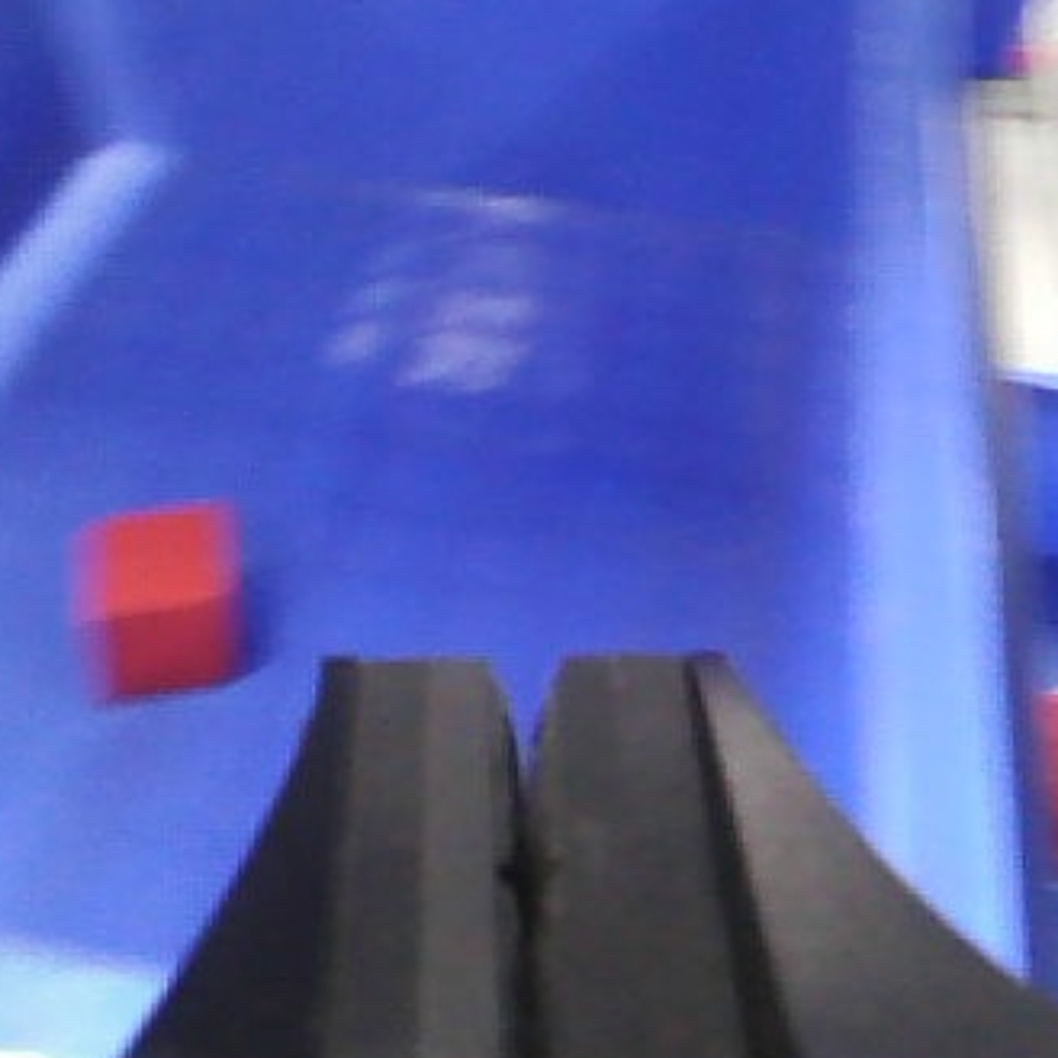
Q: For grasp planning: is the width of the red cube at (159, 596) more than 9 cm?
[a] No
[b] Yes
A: a
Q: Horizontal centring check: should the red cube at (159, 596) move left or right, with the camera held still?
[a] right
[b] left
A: a
